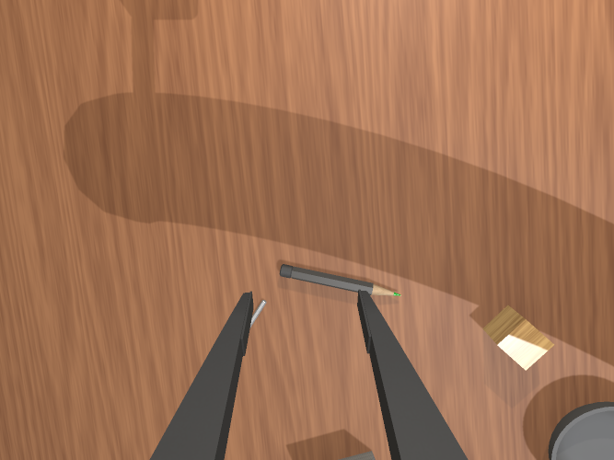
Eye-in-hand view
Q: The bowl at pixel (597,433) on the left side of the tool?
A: No
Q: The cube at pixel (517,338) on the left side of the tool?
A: No
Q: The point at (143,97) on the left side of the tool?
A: Yes
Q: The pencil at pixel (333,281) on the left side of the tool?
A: No
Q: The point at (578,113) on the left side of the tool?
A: No
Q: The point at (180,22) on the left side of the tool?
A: Yes
